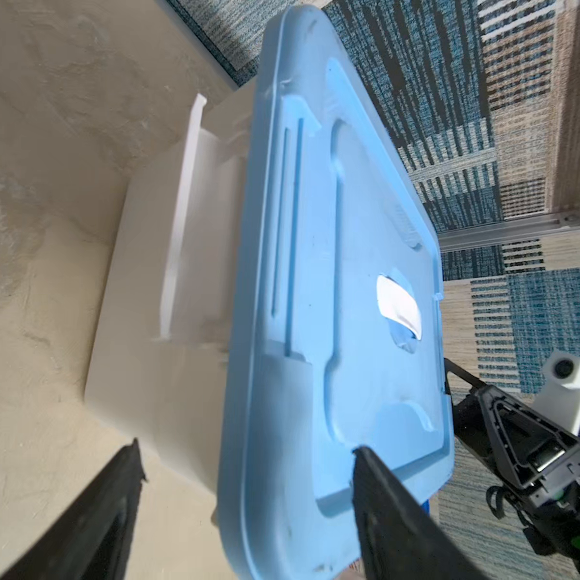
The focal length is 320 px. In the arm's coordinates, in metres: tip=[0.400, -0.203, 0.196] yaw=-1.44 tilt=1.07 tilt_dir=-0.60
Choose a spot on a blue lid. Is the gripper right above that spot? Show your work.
Blue lid: at (337, 379)
Going straight down, the gripper lands at: (233, 465)
Offset right in the picture ≈ 0.057 m
Offset up in the picture ≈ 0.022 m
Picture right, in the arm's axes = (cos(yaw), sin(yaw)) = (cos(-1.44), sin(-1.44)) = (0.130, -0.991)
Picture up, in the arm's axes = (-sin(yaw), cos(yaw)) = (0.991, 0.130)
Move = offset right × picture right + offset up × picture up = 0.057 × (0.130, -0.991) + 0.022 × (0.991, 0.130) = (0.029, -0.054) m
New position = tip + move = (0.400, -0.203) + (0.029, -0.054) = (0.429, -0.257) m
Length of the move = √(0.029² + (-0.054)²) = 0.061 m
Lined up (within 0.02 m)? 0.061 ≥ 0.02, so no
